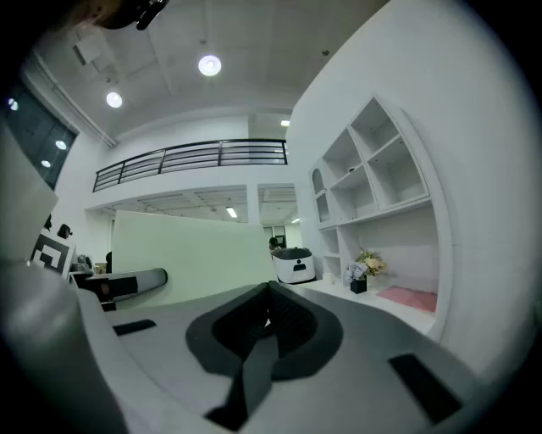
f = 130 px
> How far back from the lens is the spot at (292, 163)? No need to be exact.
2.5 meters
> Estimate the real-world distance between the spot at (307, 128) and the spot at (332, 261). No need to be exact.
1.9 meters
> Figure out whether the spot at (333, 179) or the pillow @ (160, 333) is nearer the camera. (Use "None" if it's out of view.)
None
